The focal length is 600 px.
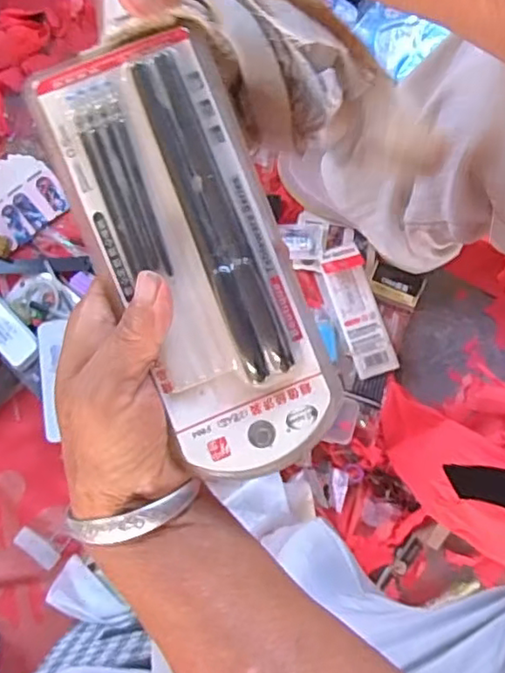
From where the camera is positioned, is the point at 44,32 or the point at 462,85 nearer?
the point at 462,85

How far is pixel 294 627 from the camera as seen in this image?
0.847ft

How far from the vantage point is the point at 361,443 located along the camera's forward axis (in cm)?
72.3

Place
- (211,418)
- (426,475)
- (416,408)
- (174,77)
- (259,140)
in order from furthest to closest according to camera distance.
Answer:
(416,408), (426,475), (259,140), (211,418), (174,77)

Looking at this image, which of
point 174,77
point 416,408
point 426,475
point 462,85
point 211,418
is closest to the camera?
point 174,77

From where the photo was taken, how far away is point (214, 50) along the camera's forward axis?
25.1 centimetres

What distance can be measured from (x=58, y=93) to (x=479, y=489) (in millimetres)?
358

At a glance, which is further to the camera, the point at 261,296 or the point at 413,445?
the point at 413,445

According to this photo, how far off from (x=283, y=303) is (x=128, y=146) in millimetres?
93

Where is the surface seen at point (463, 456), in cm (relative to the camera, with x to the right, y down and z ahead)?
(22.1, 12.3, 63.6)

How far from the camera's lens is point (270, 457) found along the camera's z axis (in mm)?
263

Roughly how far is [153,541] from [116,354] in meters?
0.081

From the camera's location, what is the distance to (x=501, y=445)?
25.47 inches

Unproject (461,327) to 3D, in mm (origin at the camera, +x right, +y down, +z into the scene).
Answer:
(263, -12, 749)

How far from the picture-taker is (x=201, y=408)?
0.262 meters

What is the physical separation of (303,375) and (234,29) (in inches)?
6.01

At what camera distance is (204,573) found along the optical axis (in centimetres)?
25.9

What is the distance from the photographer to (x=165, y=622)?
254 mm

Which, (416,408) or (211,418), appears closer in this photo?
(211,418)

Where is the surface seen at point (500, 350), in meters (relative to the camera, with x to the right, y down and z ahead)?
(0.308, 0.016, 0.743)

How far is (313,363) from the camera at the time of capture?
0.261 metres

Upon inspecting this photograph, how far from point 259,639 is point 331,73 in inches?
9.63

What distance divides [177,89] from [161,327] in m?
0.099
